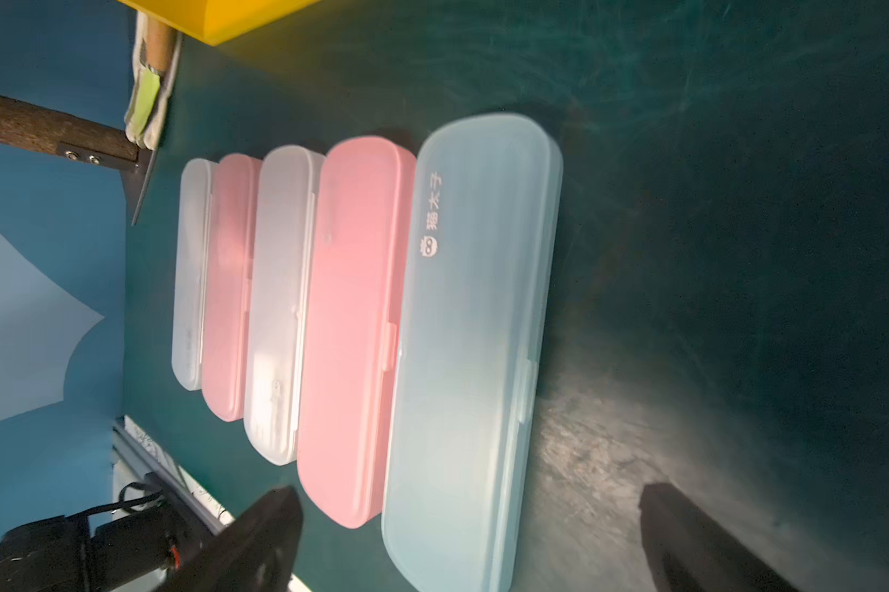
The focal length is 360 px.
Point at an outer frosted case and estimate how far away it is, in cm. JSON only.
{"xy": [488, 176], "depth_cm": 15.9}
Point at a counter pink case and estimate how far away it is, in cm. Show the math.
Pixel: (362, 221)
Endpoints: (333, 520), (371, 136)
Size in the image = √((371 − 333)² + (520 − 136)²) = 386 px
Actual size ≈ 21.4 cm
Distance = focal length × actual size ÷ size in the image = 360 × 21.4 ÷ 386 = 20.0 cm
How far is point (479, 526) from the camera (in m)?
0.16
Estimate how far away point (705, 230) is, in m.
0.13
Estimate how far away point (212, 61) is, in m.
0.36
